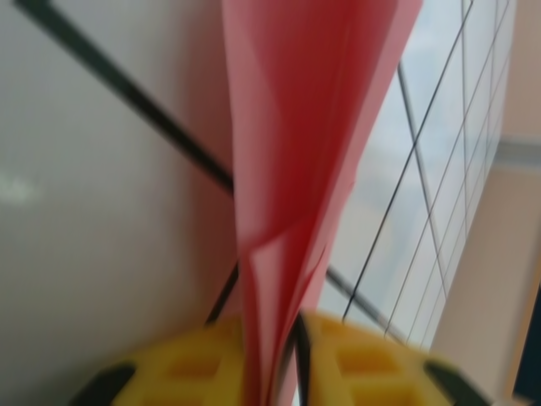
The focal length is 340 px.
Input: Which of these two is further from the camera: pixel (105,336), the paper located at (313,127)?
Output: The paper located at (313,127)
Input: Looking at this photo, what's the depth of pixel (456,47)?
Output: 0.226 m
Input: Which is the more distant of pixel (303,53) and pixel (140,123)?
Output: Pixel (303,53)
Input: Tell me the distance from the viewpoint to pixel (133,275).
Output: 0.071 m
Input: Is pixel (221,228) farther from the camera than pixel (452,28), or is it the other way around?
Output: Pixel (452,28)
